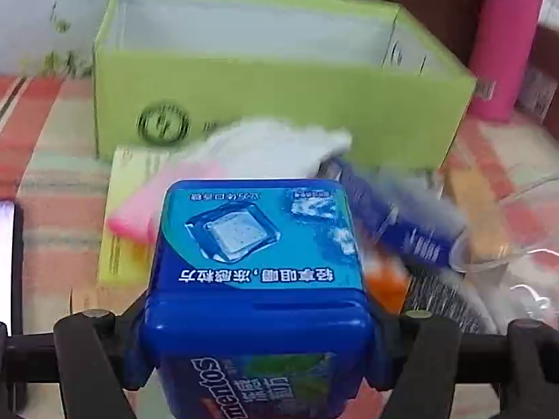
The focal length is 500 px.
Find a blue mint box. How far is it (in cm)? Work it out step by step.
Pixel: (257, 285)
Opposite edges: (145, 303), (369, 301)
Apparent span = √((369 - 145)² + (303 - 301)²) = 224 px
Real span ≈ 5.2 cm
Depth = focal length · real span / apparent span = 500 · 5.2 / 224 = 11.6 cm
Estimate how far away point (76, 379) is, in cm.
7.5
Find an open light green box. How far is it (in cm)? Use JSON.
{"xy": [277, 100], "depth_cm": 33.7}
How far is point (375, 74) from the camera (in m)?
0.335
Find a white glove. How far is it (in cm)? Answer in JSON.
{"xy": [277, 147], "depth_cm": 30.2}
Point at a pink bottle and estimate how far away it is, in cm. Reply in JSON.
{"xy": [512, 27], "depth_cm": 45.5}
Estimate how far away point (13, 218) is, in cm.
28.0
